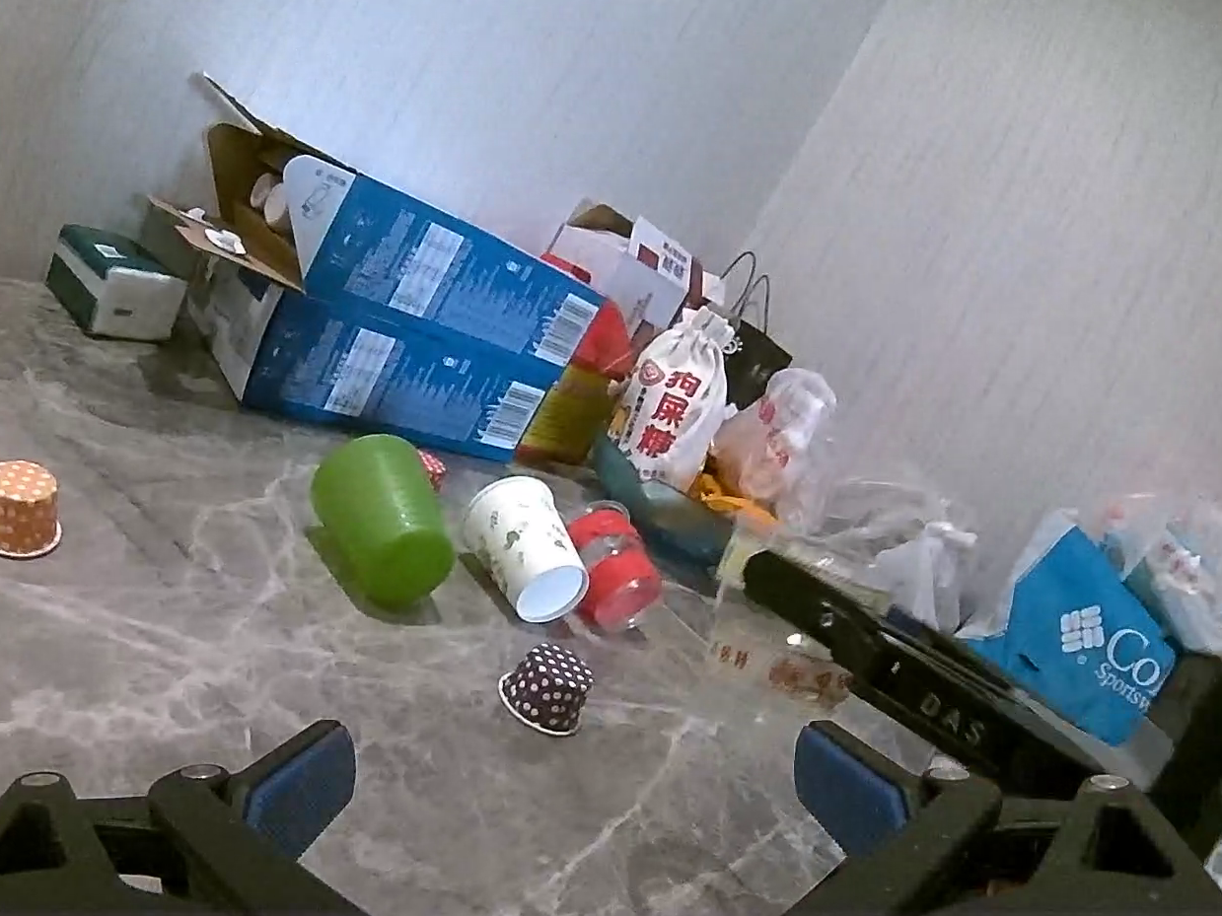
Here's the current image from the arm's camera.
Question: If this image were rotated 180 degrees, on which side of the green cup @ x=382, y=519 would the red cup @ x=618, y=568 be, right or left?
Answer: left

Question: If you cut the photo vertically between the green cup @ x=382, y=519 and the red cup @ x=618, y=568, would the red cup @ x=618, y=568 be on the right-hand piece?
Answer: yes

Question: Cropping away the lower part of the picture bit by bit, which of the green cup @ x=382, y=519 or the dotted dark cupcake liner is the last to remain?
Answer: the green cup

